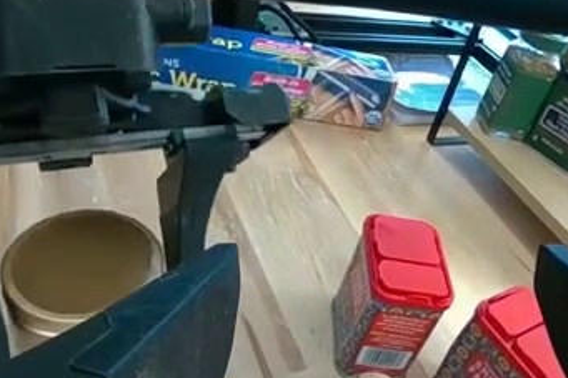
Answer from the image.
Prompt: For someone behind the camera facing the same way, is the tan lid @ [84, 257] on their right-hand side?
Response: no

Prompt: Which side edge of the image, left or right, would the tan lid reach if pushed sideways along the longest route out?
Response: right

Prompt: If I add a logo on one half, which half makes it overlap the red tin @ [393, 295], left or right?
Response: right

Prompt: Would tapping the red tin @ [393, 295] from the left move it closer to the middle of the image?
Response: no

